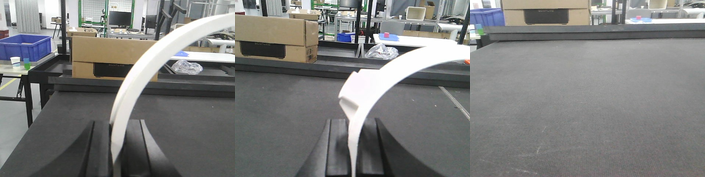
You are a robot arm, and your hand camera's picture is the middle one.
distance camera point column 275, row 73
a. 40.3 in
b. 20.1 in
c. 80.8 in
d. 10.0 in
a
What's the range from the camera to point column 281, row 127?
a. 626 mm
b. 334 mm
a
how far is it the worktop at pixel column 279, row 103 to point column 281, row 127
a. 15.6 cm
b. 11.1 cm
a
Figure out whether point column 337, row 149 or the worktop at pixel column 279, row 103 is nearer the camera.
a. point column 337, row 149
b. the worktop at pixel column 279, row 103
a
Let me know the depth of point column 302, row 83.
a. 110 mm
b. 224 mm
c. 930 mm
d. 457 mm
c
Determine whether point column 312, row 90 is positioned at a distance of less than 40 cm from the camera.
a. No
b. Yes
a
